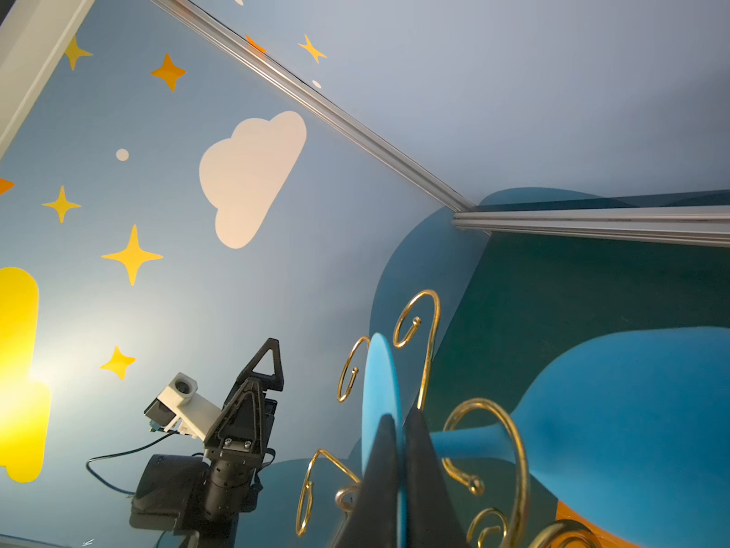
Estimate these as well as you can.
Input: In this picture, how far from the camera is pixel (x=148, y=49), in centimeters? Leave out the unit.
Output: 62.2
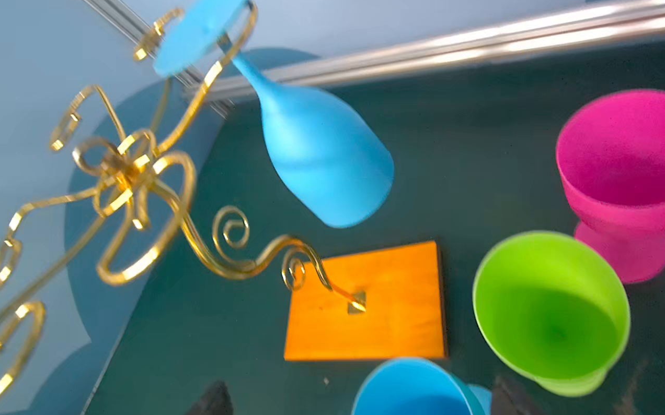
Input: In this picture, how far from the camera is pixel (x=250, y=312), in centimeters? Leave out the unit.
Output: 56.6
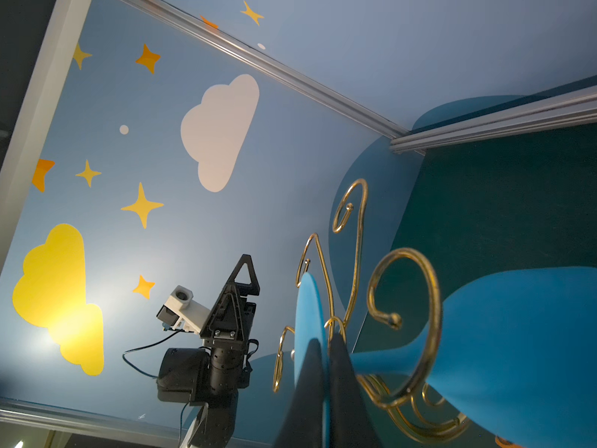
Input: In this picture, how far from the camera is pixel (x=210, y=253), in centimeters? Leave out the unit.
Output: 75.8
